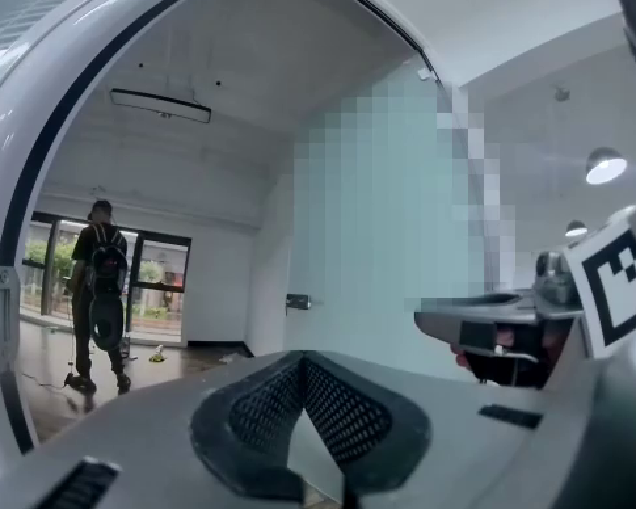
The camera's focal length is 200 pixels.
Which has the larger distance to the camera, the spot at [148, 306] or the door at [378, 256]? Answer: spot at [148, 306]
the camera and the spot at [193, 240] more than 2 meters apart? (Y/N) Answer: Y
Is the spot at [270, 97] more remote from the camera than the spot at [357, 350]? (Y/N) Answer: Y
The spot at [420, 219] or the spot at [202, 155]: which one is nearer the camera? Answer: spot at [420, 219]
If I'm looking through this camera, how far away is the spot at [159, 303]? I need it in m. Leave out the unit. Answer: 2.52
